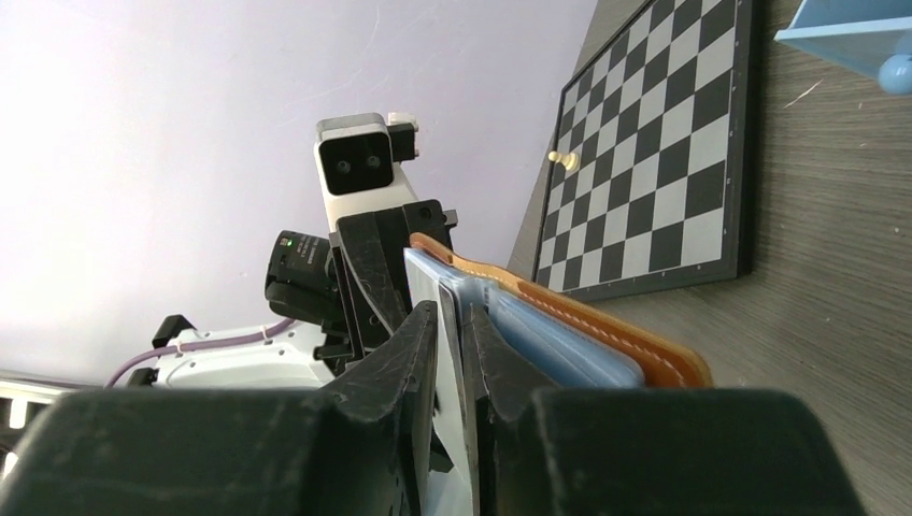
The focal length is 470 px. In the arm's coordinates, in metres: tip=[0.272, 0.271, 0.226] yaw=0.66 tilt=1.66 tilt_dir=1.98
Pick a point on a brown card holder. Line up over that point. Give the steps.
Brown card holder: pixel (672, 364)
Going straight down, the gripper lands at: (449, 311)
Gap right in the picture ≈ 0.044 m
Gap up in the picture ≈ -0.048 m
Picture right, in the arm's axes = (cos(yaw), sin(yaw)) = (cos(0.66), sin(0.66)) = (0.790, 0.613)
Picture up, in the arm's axes = (-sin(yaw), cos(yaw)) = (-0.613, 0.790)
Move = gap right × picture right + gap up × picture up = 0.044 × (0.790, 0.613) + (-0.048) × (-0.613, 0.790) = (0.064, -0.011) m
Goal = tip + move = (0.272, 0.271) + (0.064, -0.011) = (0.336, 0.260) m
Distance to move = √(0.064² + (-0.011)²) = 0.065 m
Lined up already (within 0.02 m)? 0.065 ≥ 0.02, so no
